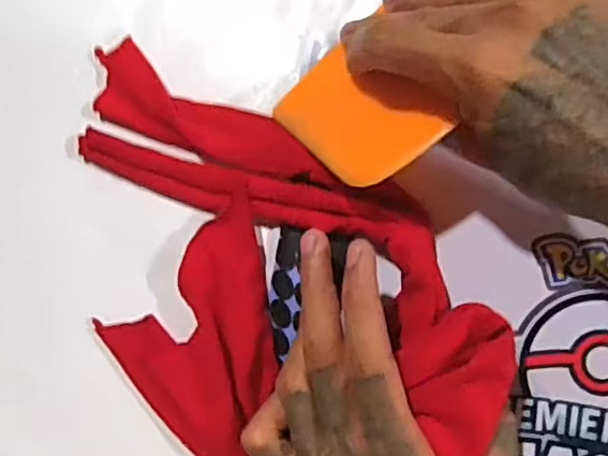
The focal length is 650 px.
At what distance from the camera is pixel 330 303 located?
295mm

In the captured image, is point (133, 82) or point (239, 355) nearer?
point (239, 355)

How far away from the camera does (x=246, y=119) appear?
343 mm

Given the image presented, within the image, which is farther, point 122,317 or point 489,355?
point 122,317

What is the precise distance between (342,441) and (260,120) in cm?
16.5

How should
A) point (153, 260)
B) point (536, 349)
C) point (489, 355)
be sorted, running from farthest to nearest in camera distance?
point (153, 260) → point (536, 349) → point (489, 355)

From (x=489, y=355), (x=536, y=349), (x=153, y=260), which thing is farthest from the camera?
(x=153, y=260)

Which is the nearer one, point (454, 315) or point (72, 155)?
point (454, 315)

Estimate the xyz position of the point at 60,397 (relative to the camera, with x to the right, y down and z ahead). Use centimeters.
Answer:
(-13.1, 9.2, 35.5)

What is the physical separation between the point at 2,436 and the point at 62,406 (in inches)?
1.43

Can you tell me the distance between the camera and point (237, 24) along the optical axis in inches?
13.88

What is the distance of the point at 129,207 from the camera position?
347 mm

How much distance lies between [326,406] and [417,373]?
0.139ft

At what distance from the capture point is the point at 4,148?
35.4 centimetres

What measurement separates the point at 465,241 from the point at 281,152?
103mm

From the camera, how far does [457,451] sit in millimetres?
276

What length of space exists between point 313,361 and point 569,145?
0.459ft

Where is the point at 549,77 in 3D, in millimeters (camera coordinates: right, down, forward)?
(91, -56, 241)

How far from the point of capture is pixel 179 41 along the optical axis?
35.4 cm

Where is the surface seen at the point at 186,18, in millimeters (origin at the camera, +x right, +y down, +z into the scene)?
(-64, -113, 355)

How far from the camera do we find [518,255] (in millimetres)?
315

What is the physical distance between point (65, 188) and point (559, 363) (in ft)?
0.878

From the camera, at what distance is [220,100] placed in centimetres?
34.8
